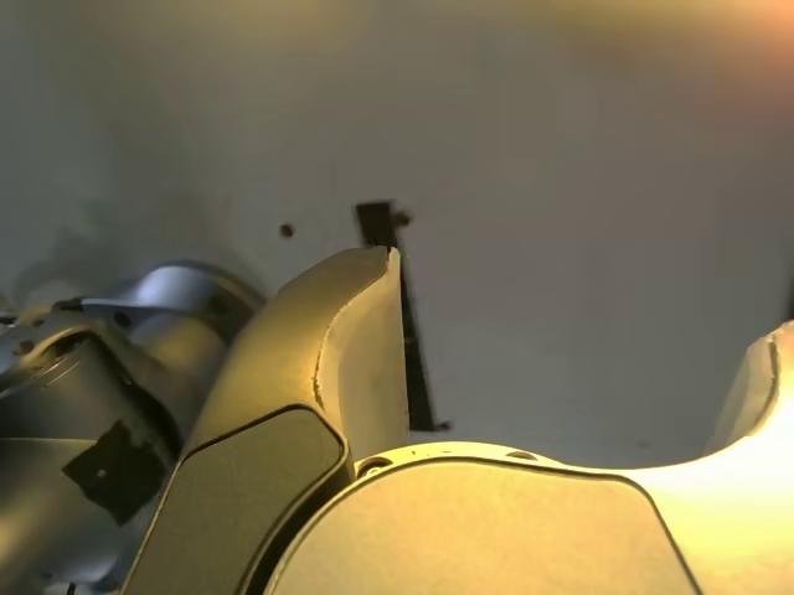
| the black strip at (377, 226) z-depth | 243 millimetres |
